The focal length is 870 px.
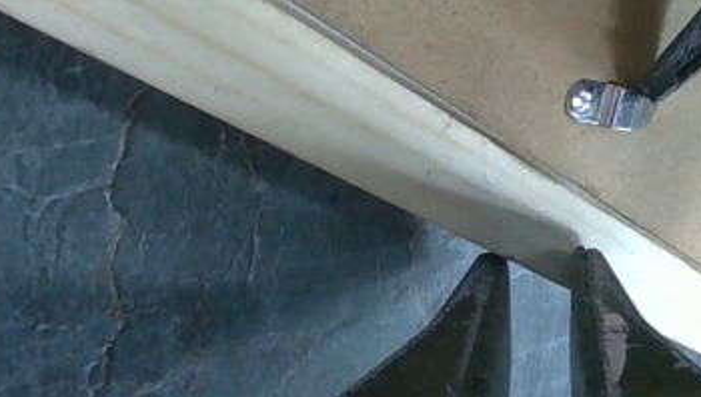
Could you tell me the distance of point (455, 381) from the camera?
9.0 centimetres

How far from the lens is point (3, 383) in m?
0.126

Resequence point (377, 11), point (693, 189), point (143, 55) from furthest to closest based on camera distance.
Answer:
1. point (693, 189)
2. point (377, 11)
3. point (143, 55)

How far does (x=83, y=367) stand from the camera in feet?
0.429

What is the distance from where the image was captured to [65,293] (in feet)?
0.413

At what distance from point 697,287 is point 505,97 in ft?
0.219

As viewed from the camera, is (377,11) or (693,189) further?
(693,189)

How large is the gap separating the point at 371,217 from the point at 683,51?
58mm

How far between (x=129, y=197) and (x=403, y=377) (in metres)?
0.051

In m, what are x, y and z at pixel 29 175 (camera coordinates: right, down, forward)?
(-0.039, -0.003, 0.118)

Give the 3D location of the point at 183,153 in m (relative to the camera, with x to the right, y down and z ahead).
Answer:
(-0.022, -0.006, 0.127)

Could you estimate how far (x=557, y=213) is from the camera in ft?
0.453

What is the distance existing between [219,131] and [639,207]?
83 millimetres

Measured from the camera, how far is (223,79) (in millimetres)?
104

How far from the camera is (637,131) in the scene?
0.156 meters

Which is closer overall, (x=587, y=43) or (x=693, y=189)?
(x=587, y=43)

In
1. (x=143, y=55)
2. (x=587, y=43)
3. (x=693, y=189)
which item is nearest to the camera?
(x=143, y=55)

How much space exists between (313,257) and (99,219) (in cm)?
3.3

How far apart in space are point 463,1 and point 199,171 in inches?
1.77

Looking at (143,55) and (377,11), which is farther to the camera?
(377,11)

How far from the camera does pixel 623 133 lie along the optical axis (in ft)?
0.507

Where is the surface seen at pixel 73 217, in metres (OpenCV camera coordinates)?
(-0.035, 0.002, 0.123)

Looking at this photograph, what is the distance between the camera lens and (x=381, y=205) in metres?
0.146
